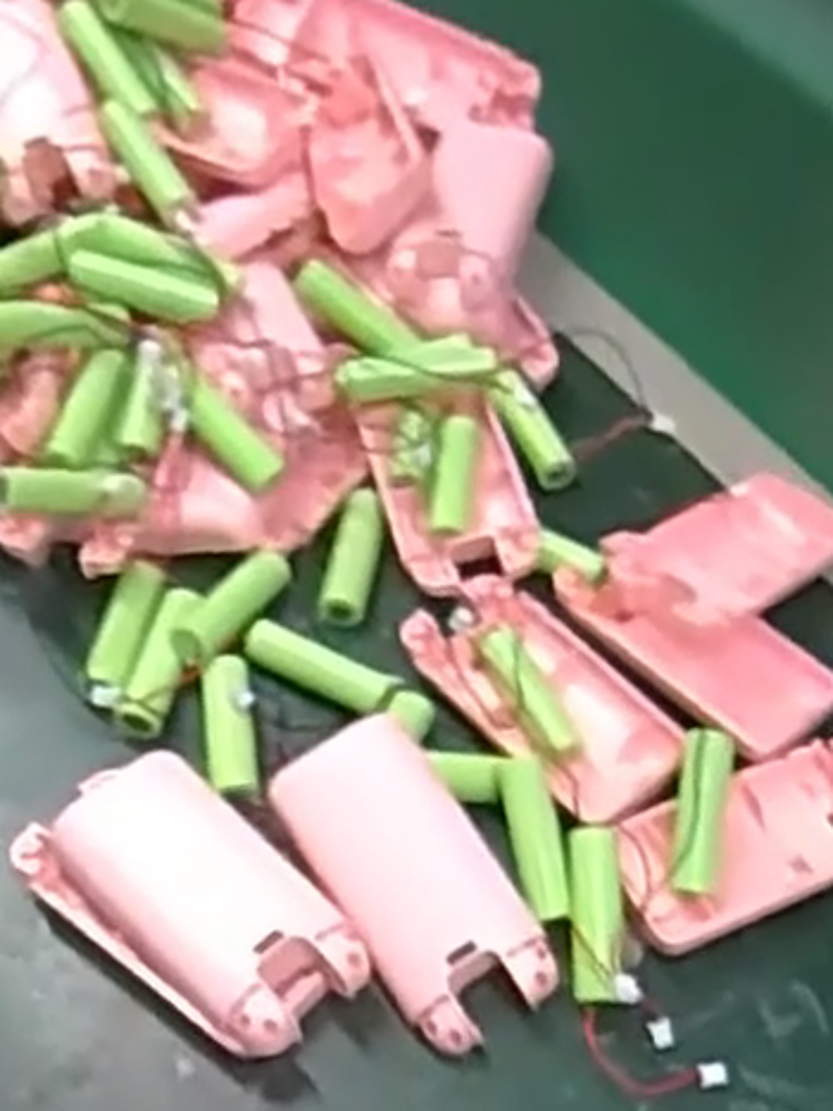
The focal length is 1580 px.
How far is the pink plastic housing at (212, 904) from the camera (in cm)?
44.3
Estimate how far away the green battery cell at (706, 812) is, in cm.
46.8
